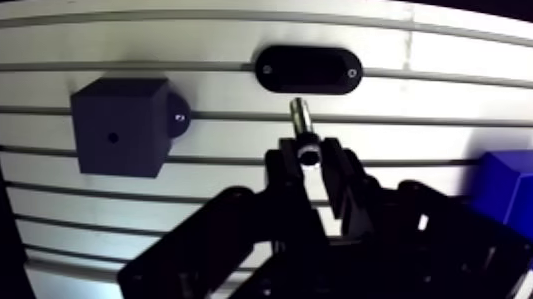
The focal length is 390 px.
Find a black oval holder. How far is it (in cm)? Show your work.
Position in the image: (309, 70)
Endpoints: (254, 67), (363, 72)
Size in pixels = √((363 − 254)² + (72 − 67)²) = 109 px
Physical size ≈ 10.4 cm
Distance from the camera = focal length × physical size ÷ size in pixels = 390 × 10.4 ÷ 109 = 37.2 cm
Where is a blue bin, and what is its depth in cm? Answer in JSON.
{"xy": [524, 190], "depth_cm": 39.8}
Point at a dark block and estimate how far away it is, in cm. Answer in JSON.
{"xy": [119, 124], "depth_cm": 31.4}
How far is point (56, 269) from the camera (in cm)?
45.4
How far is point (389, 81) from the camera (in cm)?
36.8
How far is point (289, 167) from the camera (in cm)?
15.0
